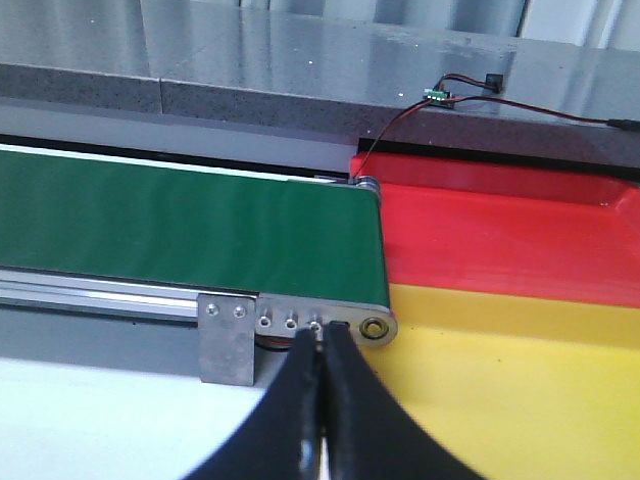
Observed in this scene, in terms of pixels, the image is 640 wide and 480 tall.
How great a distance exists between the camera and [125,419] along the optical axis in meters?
0.292

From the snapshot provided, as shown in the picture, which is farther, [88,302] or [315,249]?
[315,249]

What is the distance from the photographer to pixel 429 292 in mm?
372

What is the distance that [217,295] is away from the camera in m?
0.286

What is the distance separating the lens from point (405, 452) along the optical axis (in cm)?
6.7

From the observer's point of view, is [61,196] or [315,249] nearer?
[315,249]

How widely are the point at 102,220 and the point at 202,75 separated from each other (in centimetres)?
28.6

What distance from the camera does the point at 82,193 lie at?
36.7 centimetres

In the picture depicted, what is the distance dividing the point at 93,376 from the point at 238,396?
0.091 m

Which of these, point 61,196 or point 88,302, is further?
point 61,196

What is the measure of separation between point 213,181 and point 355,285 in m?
0.165

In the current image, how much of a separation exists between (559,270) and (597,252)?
65 mm

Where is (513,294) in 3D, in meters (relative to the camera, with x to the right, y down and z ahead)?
(0.142, 0.040, 0.372)

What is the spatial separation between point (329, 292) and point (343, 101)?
0.302 metres

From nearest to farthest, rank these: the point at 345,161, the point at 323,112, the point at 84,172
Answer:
the point at 84,172 < the point at 323,112 < the point at 345,161

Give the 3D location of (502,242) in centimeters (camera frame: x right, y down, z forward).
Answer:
(17.9, 0.2, 49.6)

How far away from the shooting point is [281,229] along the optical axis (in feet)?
1.148

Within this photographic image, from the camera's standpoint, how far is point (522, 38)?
1018mm

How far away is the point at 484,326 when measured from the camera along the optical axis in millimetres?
376

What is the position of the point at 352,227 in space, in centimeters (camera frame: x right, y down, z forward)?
(2.3, -0.9, 35.9)

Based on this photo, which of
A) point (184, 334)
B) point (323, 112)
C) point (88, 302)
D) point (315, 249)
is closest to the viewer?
point (88, 302)

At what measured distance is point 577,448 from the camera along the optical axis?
29.9cm

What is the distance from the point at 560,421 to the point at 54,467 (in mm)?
290
